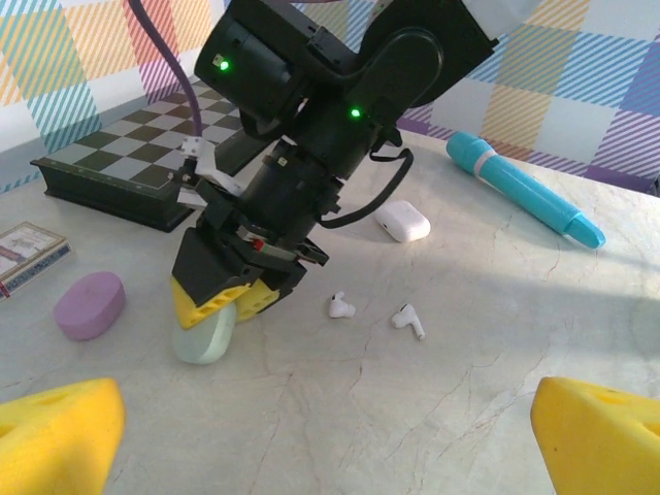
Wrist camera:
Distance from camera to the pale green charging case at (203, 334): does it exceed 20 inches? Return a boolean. False
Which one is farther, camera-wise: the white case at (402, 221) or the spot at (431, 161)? That's the spot at (431, 161).
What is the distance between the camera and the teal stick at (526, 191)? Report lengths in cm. Its depth is about 48.4 centimetres.
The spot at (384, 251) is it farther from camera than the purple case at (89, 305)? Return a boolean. True
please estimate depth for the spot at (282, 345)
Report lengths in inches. The depth is 12.9 inches.
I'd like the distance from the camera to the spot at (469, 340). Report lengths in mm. Maybe 339 millimetres.
